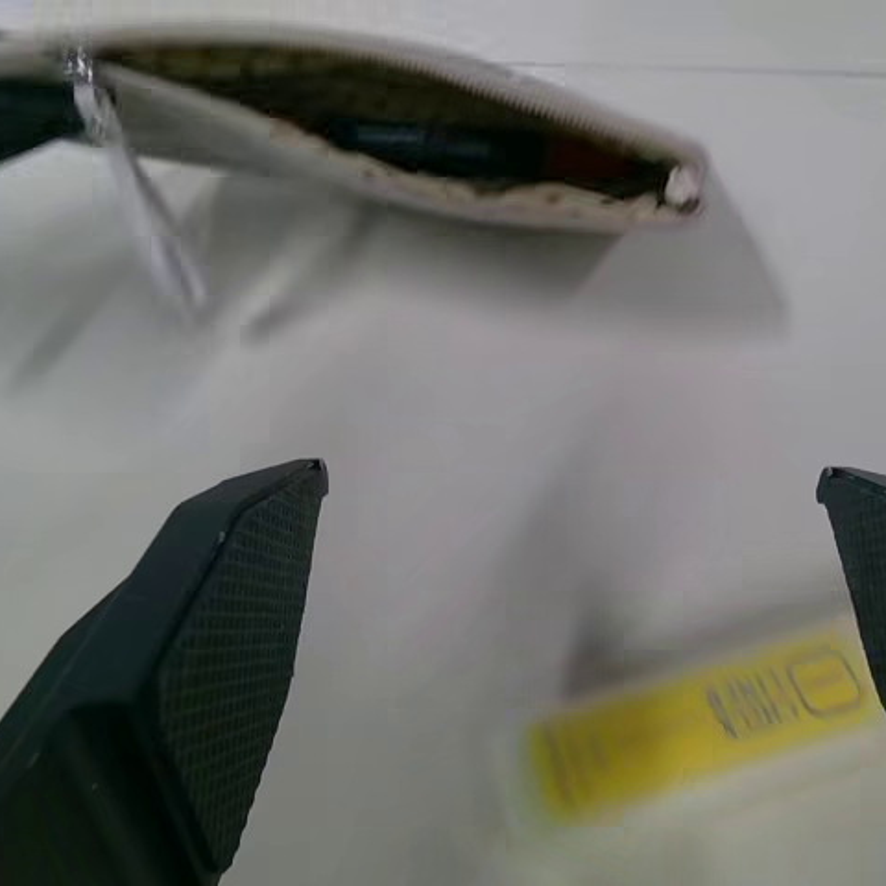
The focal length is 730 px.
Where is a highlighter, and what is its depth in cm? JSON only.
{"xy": [700, 726], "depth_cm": 13.7}
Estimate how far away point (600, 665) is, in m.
0.146
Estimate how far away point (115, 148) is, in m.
0.211
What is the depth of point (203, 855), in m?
0.063
